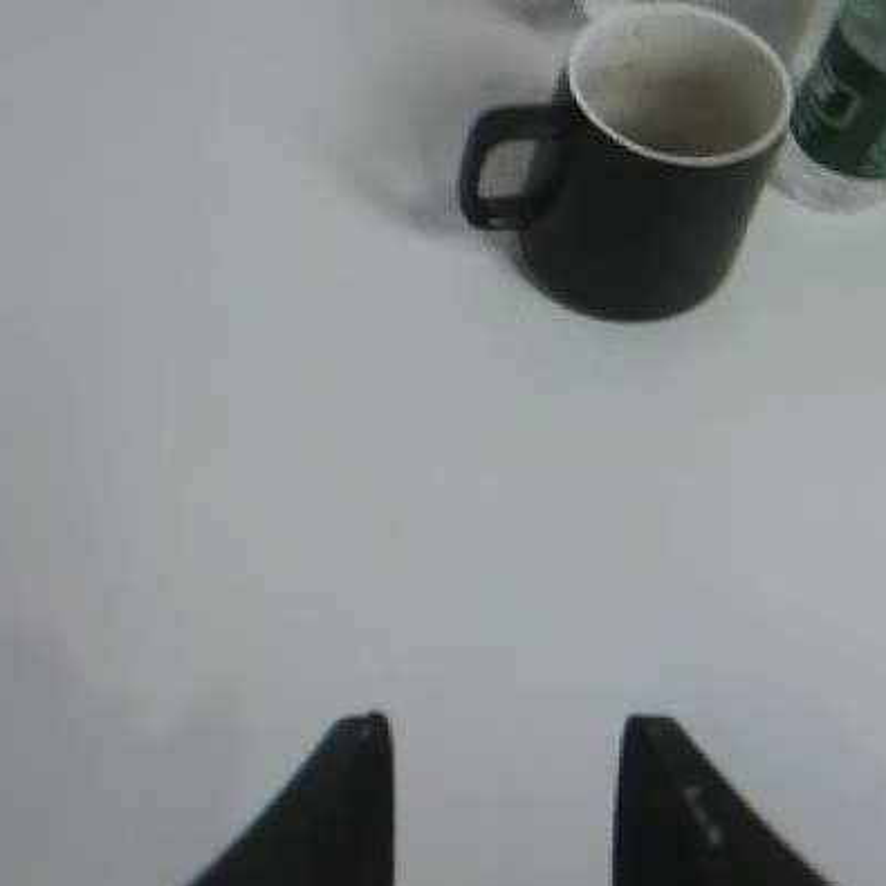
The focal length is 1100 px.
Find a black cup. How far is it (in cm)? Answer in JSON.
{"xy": [696, 95], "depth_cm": 43.0}
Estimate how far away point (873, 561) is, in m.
0.399
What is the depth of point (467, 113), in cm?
48.6
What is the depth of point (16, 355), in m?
0.400
